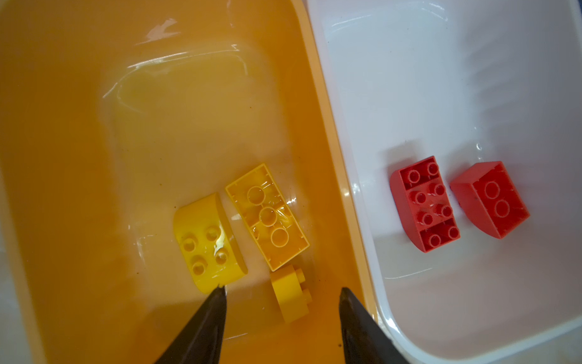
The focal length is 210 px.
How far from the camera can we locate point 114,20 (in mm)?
121

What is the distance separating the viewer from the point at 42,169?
0.109m

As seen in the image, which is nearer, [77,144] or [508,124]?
[77,144]

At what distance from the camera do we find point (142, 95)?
0.158 meters

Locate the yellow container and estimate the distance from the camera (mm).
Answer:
(66, 155), 124 mm

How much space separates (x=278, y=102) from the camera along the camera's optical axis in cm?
16.8

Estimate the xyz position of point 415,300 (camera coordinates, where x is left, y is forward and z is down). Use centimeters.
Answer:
(-9.6, 17.1, 8.5)

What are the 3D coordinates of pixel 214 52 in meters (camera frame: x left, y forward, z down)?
(0.060, 0.161, -0.095)

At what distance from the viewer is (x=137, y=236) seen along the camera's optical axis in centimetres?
15.8

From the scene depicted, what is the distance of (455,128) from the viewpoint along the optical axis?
192 mm

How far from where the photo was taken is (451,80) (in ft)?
0.624

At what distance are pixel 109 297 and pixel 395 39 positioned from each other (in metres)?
0.282

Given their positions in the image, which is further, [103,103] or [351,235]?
[103,103]

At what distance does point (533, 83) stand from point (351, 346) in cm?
20.5

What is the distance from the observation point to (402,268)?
0.187 m

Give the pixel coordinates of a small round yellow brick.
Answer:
(290, 294)

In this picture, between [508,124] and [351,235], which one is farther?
[508,124]

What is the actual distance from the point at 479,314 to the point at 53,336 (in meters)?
0.246

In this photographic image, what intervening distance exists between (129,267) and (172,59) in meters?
0.150
